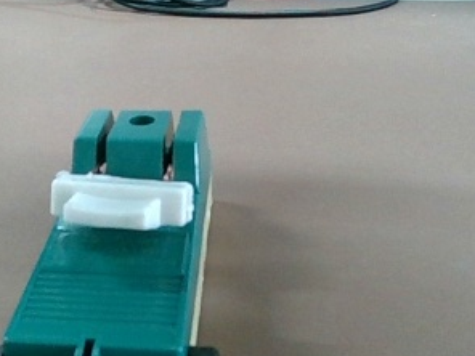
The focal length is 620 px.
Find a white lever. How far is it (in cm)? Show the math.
Position in the image: (122, 202)
Endpoints: (52, 197), (191, 209)
Size in the image = √((191 − 52)² + (209 − 197)²) = 140 px
Real size ≈ 3.9 cm
Distance = focal length × real size ÷ size in the image = 620 × 3.9 ÷ 140 = 17.3 cm
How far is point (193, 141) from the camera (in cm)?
19.8
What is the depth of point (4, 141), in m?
0.321
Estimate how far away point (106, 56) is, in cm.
44.6
